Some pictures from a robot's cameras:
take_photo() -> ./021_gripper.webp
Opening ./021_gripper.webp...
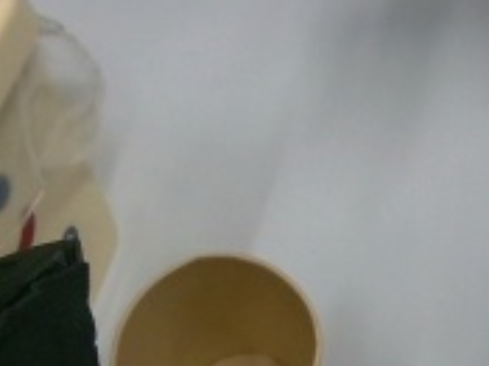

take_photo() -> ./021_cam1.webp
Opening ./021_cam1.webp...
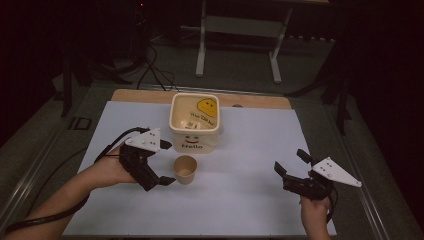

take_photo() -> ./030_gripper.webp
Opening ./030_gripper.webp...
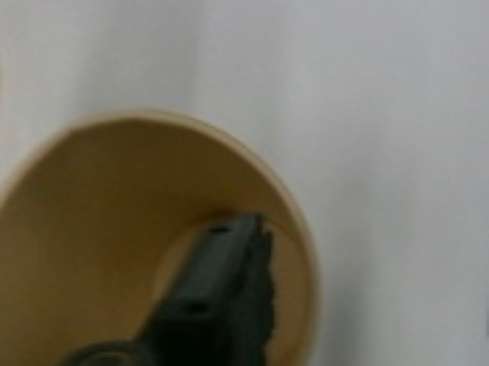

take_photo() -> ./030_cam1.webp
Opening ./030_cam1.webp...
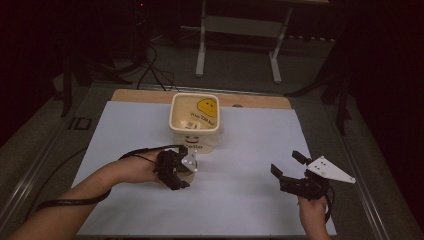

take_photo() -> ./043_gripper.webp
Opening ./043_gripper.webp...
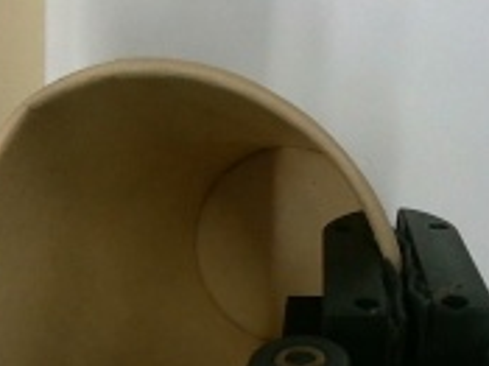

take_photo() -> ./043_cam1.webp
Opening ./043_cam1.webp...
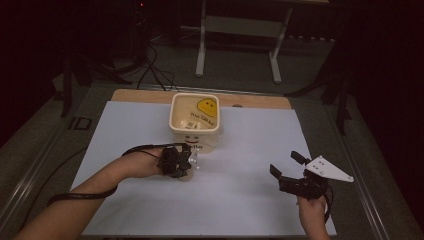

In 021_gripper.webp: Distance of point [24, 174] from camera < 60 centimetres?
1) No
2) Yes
2
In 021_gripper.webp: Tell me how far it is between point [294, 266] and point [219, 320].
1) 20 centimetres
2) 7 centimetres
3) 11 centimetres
2
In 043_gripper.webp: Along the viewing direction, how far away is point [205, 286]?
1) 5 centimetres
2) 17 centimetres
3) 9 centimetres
2
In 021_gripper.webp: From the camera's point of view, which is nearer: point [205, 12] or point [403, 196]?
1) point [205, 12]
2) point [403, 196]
2
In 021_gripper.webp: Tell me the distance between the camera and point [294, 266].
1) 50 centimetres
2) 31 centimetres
2
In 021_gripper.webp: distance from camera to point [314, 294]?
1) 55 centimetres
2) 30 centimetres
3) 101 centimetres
2
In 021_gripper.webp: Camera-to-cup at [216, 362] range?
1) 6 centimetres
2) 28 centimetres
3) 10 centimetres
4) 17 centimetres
2
